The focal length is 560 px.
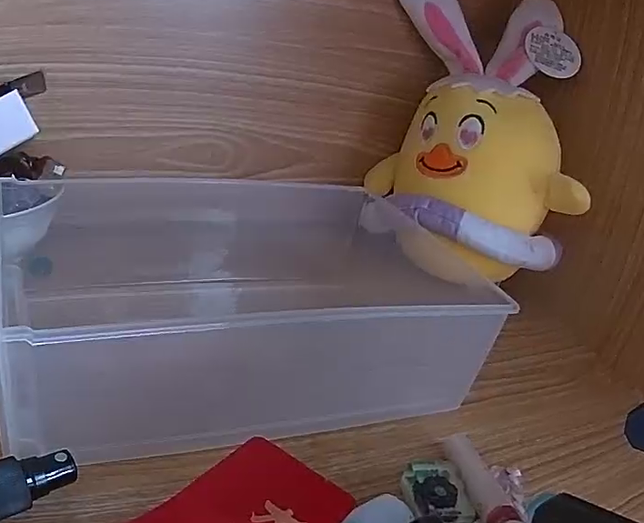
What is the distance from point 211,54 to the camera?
422 mm

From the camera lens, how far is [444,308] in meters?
0.266

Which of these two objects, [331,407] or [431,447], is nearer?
[331,407]

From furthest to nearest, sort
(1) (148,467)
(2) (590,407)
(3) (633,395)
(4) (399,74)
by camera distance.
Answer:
(4) (399,74) > (3) (633,395) > (2) (590,407) > (1) (148,467)

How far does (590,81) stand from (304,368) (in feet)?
1.297

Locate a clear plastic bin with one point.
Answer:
[236, 358]

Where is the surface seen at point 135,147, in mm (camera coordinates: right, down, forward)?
(-144, -94, 424)

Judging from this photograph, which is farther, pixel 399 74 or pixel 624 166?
pixel 399 74

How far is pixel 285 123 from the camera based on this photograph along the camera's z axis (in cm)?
48.1

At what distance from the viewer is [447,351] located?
28.5 centimetres

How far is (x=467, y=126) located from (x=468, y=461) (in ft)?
0.887

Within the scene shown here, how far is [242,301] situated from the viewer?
1.205 feet

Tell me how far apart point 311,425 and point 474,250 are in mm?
209

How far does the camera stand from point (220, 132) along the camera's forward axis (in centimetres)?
45.6

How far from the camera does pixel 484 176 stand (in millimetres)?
422

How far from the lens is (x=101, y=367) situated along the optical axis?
0.611 ft

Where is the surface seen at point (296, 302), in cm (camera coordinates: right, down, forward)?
(-1.8, 2.8, 38.5)

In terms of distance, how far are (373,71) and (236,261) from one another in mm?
238

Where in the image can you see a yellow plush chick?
(483, 192)
